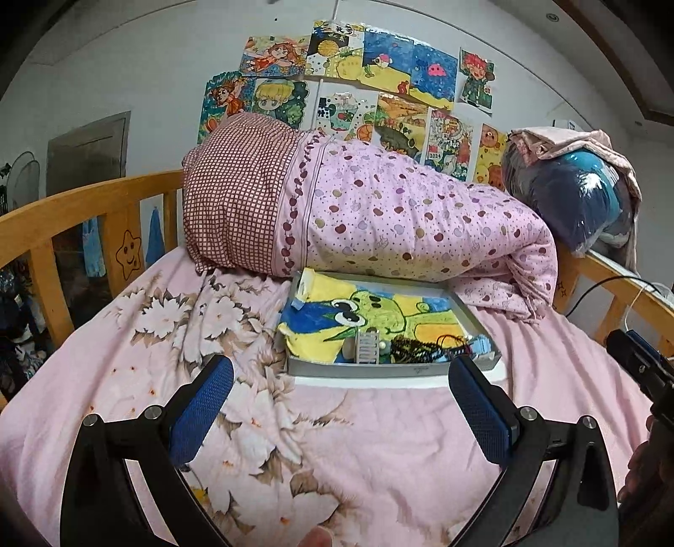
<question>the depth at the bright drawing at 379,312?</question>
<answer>Approx. 19.3 inches</answer>
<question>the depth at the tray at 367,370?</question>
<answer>Approx. 12.7 inches</answer>
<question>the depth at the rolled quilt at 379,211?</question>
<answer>Approx. 18.6 inches</answer>
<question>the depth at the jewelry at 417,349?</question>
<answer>Approx. 14.6 inches</answer>
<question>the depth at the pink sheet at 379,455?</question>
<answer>Approx. 8.9 inches</answer>
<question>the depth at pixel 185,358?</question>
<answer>Approx. 10.8 inches</answer>
